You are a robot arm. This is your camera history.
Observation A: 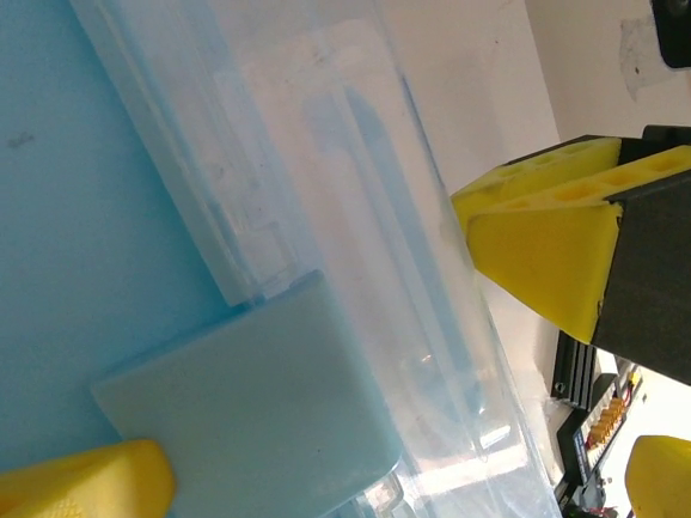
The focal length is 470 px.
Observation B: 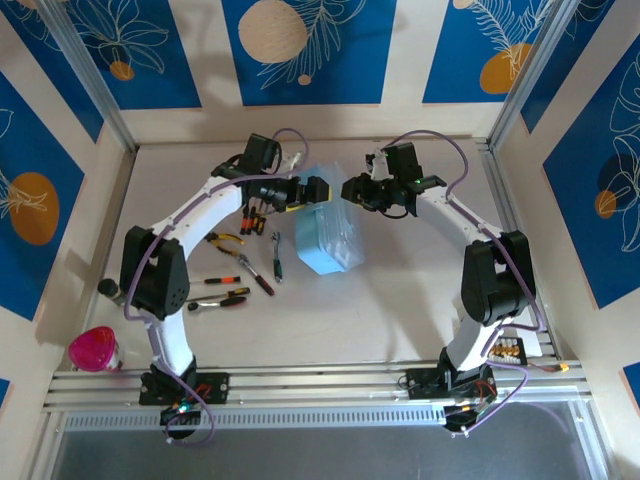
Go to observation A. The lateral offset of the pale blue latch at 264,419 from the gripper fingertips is 1.1 inches to the left.
